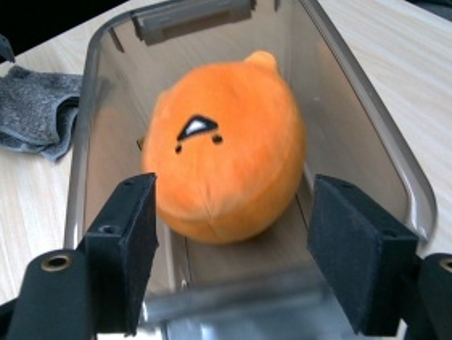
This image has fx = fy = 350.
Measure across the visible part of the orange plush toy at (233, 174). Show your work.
Actual size ≈ 12.1 cm
Edges: (196, 70), (254, 234)
Size in pixels = √((254 − 196)² + (234 − 70)²) = 174 px
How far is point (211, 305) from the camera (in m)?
0.137
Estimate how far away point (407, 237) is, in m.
0.069
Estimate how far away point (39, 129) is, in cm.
37.1
